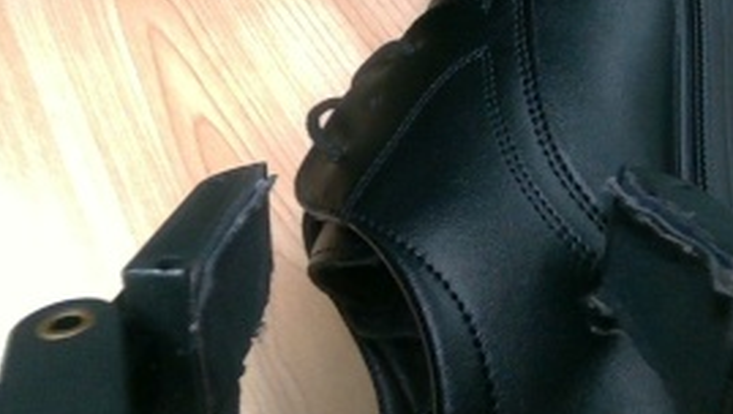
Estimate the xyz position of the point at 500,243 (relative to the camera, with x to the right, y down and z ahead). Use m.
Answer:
(0.025, 0.007, 0.109)

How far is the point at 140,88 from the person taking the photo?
8.49 inches

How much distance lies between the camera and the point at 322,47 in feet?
0.764

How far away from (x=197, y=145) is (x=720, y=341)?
174 mm

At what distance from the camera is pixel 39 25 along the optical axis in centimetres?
22.4

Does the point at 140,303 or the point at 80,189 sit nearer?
the point at 140,303

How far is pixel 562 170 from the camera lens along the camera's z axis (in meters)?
0.116

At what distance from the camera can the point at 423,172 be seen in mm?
122

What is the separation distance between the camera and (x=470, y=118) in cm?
12.9

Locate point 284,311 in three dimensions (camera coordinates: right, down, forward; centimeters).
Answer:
(-2.5, 3.2, 18.2)

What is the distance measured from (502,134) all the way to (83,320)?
87 millimetres

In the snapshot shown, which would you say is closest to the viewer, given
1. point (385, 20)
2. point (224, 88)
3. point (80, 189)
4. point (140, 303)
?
point (140, 303)

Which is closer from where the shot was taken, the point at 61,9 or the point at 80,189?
the point at 80,189

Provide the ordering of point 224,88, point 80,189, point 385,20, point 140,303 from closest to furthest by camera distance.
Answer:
point 140,303, point 80,189, point 224,88, point 385,20

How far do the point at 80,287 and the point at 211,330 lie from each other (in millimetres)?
126

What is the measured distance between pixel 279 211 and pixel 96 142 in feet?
0.222

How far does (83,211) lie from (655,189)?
0.169m

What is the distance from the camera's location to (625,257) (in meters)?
0.090

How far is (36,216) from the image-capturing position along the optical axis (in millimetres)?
189

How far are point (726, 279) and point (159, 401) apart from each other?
6.9 centimetres

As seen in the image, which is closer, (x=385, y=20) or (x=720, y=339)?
(x=720, y=339)

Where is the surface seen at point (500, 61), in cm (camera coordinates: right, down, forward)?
(3.2, -3.5, 13.8)

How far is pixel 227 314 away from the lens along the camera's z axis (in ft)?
0.260
